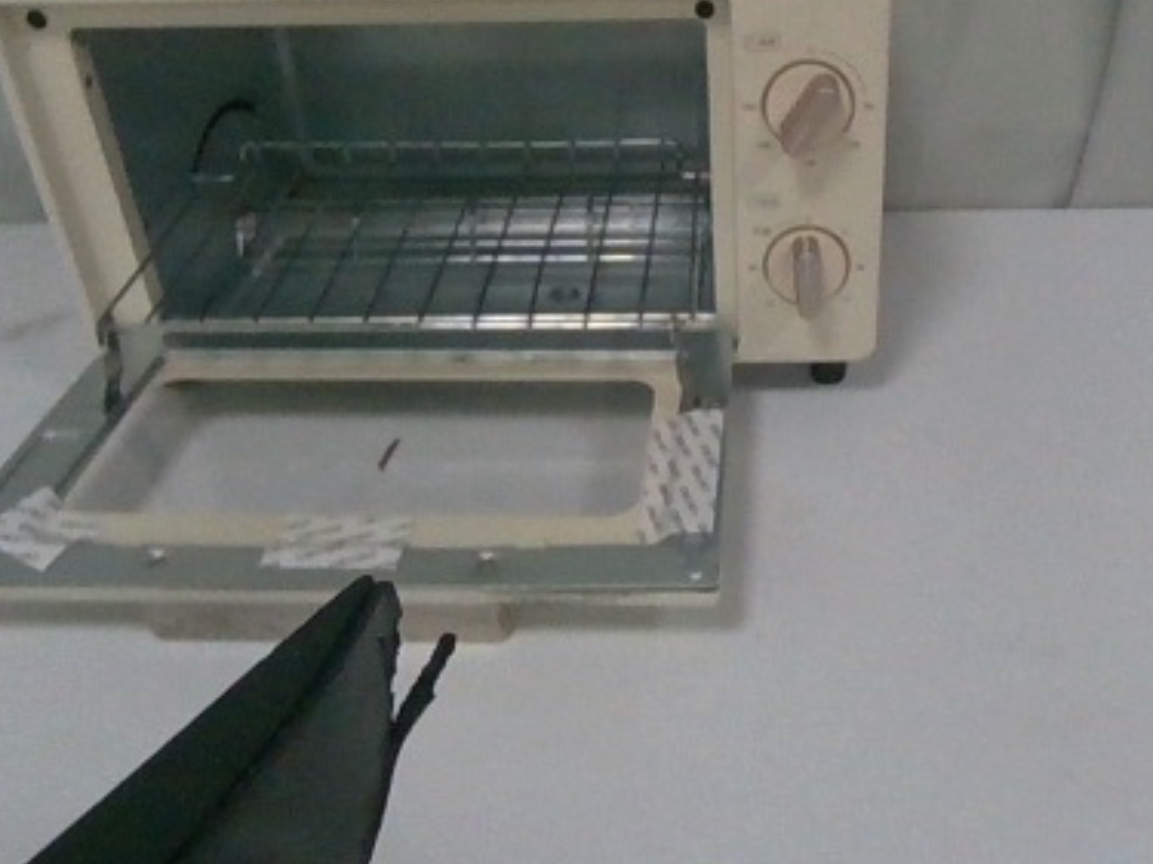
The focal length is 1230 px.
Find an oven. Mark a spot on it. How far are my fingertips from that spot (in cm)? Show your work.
Where the fingertips would meet: at (842, 588), depth ~ 10.0 cm
Oven: at (441, 182), depth ~ 67.3 cm
Ahead = object depth - fingertip depth = 67.3 - 10.0 = 57.3 cm
Right of the fingertips ~ -17.6 cm
Down from the fingertips ~ -9.4 cm
Total distance = sqrt(ahead**2 + right**2 + down**2) = sqrt(57.3**2 + (-17.6)**2 + (-9.4)**2) = 60.7 cm
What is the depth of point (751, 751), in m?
0.405
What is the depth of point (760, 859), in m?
0.370
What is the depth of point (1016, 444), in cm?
56.1
